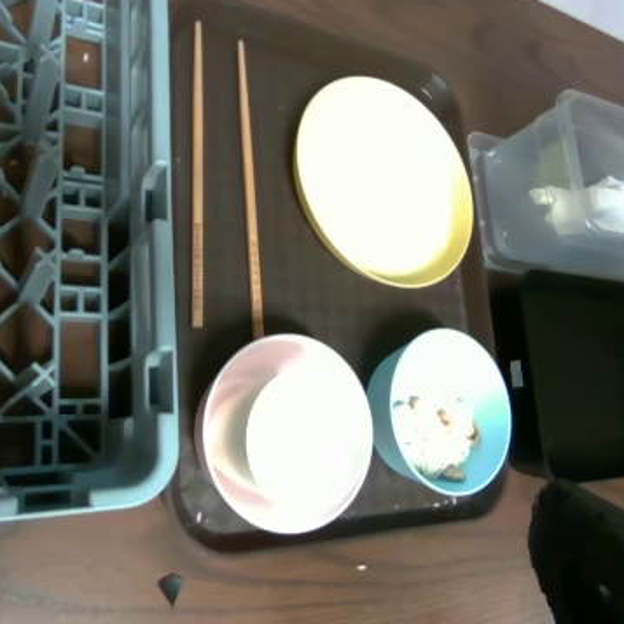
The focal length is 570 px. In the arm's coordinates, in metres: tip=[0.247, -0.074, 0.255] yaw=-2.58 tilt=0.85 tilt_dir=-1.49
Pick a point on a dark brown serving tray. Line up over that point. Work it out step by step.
Dark brown serving tray: pixel (364, 317)
Spot straight below the gripper: (50, 480)
Gap right in the picture ≈ 0.237 m
Gap up in the picture ≈ 0.124 m
Picture right, in the arm's axes = (cos(yaw), sin(yaw)) = (cos(-2.58), sin(-2.58)) = (-0.846, -0.533)
Picture up, in the arm's axes = (-sin(yaw), cos(yaw)) = (0.533, -0.846)
Move = gap right × picture right + gap up × picture up = 0.237 × (-0.846, -0.533) + 0.124 × (0.533, -0.846) = (-0.134, -0.231) m
New position = tip + move = (0.247, -0.074) + (-0.134, -0.231) = (0.113, -0.305) m
Length of the move = √((-0.134)² + (-0.231)²) = 0.267 m
Lined up before the move (within 0.02 m)? 0.267 ≥ 0.02, so no
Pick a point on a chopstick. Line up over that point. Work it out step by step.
Chopstick: pixel (243, 90)
Spot straight below the gripper: (50, 480)
Gap right in the picture ≈ 0.123 m
Gap up in the picture ≈ 0.290 m
Picture right, in the arm's axes = (cos(yaw), sin(yaw)) = (cos(-2.58), sin(-2.58)) = (-0.846, -0.533)
Picture up, in the arm's axes = (-sin(yaw), cos(yaw)) = (0.533, -0.846)
Move = gap right × picture right + gap up × picture up = 0.123 × (-0.846, -0.533) + 0.290 × (0.533, -0.846) = (0.051, -0.311) m
New position = tip + move = (0.247, -0.074) + (0.051, -0.311) = (0.298, -0.385) m
Length of the move = √(0.051² + (-0.311)²) = 0.315 m
Lined up before the move (within 0.02 m)? 0.315 ≥ 0.02, so no
